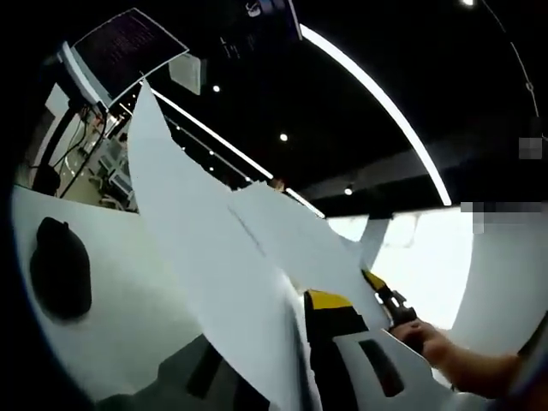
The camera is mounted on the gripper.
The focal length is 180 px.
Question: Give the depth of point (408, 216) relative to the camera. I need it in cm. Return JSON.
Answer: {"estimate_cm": 286}

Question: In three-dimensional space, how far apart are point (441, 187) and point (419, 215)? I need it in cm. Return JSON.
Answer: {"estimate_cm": 102}

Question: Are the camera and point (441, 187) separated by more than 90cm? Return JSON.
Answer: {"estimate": true}

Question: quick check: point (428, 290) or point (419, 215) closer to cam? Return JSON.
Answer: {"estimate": "point (428, 290)"}

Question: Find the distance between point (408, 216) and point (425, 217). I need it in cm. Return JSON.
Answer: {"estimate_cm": 37}

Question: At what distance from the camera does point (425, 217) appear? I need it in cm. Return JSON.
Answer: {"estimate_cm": 252}

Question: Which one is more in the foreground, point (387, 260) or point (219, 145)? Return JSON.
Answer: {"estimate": "point (387, 260)"}

